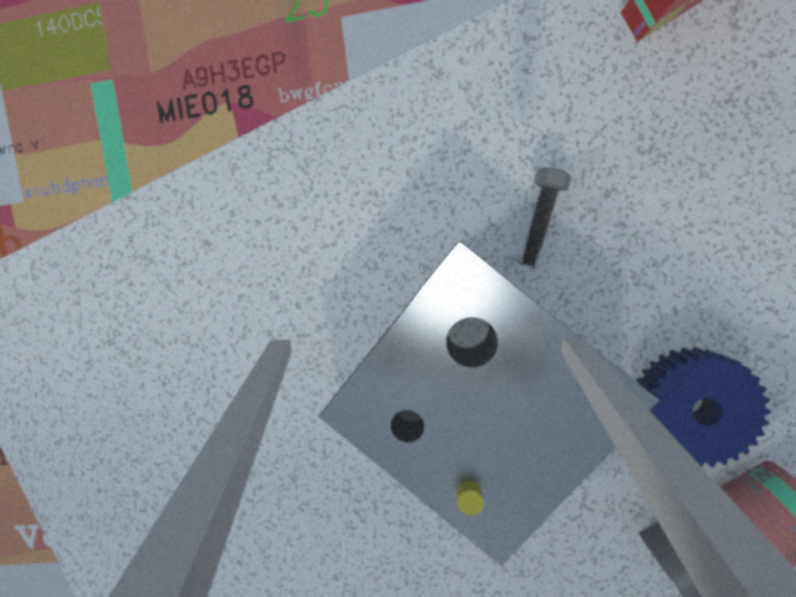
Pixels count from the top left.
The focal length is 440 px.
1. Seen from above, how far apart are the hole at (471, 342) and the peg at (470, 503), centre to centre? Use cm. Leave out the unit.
6
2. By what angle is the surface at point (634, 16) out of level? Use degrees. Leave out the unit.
90
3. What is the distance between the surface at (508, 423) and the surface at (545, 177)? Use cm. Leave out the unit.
10
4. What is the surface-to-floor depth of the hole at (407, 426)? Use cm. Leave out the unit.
2
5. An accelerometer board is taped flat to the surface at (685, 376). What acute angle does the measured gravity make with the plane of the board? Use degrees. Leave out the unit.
90
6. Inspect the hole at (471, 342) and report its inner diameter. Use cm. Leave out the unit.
2
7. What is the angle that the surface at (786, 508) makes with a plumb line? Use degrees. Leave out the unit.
50
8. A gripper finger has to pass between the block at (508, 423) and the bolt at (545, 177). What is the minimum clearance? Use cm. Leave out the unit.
1
